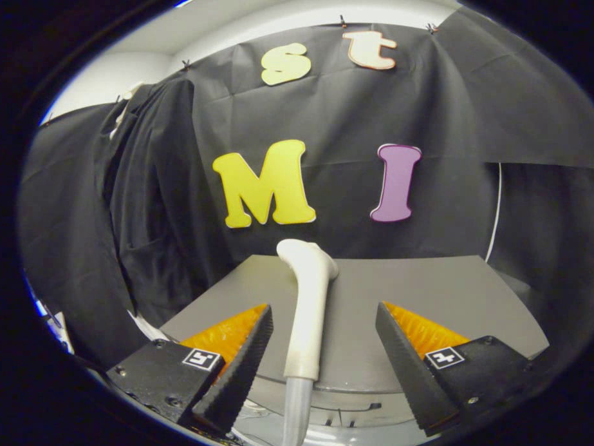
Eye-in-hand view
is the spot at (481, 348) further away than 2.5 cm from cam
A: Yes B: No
A
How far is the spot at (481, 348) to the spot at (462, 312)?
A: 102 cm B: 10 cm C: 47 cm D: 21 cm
D
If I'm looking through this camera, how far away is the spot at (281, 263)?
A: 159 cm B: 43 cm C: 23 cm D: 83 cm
B
